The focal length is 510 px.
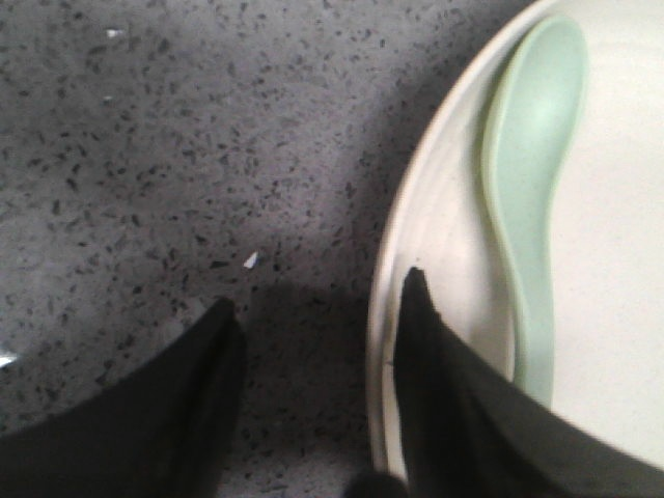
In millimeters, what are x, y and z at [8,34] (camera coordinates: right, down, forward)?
(-75, -44, 119)

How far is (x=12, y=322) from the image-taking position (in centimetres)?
11.6

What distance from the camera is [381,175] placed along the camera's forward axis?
0.492ft

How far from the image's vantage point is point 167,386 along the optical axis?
81 millimetres

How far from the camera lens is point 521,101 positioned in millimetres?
141

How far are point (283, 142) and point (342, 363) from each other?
0.209 feet

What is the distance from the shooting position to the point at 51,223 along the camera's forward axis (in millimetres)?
120

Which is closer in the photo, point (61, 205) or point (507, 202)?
point (61, 205)

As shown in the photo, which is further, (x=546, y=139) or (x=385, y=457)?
(x=546, y=139)

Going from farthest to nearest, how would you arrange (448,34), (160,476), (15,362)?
(448,34) > (15,362) > (160,476)

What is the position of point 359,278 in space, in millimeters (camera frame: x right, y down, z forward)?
(8, 15, 146)

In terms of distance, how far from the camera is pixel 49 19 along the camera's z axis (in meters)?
0.12

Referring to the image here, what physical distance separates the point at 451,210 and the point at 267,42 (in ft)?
0.24

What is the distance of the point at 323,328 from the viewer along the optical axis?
14.1cm

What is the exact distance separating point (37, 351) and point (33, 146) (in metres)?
0.05

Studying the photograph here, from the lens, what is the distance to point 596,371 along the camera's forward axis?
0.17 meters

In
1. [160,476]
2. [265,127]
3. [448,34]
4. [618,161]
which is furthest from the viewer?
[618,161]

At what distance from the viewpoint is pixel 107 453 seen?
6.5cm

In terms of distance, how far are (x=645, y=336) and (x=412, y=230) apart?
10.1 centimetres

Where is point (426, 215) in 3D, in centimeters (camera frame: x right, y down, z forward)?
(2.8, -0.3, 15.1)

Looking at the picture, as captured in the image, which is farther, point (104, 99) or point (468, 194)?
point (468, 194)

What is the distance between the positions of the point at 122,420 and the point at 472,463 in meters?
0.05

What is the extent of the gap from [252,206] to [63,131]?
0.05m
